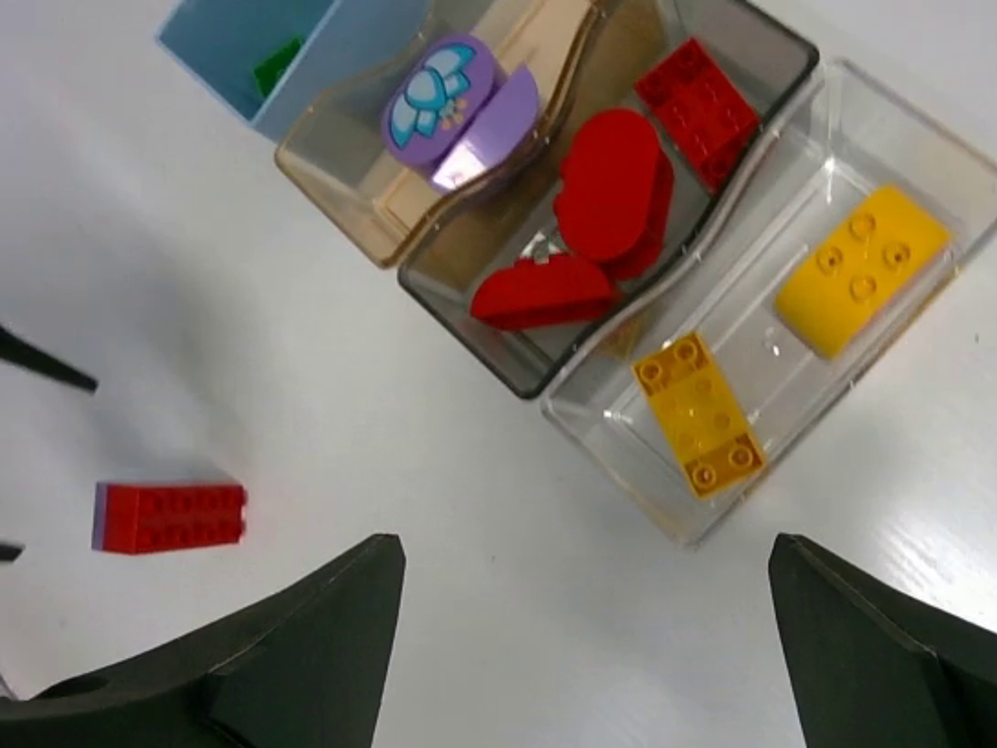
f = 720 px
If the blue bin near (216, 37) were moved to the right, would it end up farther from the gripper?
No.
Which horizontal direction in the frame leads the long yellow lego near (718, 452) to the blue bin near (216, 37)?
left
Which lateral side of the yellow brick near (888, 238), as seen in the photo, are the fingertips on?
left
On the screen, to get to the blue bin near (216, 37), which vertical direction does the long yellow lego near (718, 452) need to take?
up
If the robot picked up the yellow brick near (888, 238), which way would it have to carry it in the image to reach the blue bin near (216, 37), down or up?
up
